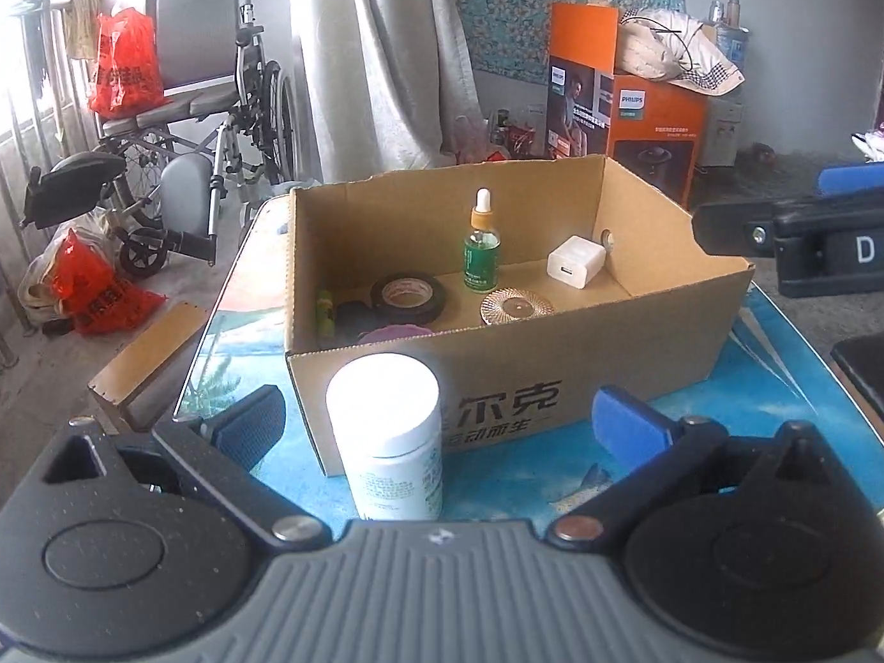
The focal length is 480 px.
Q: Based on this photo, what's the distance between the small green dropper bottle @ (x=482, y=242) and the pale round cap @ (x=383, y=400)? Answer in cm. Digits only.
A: 24.2
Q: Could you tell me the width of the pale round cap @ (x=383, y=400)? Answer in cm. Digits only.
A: 4.9
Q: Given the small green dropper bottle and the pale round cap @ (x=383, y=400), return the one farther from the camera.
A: small green dropper bottle
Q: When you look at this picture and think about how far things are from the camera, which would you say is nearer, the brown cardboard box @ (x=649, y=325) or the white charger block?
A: brown cardboard box
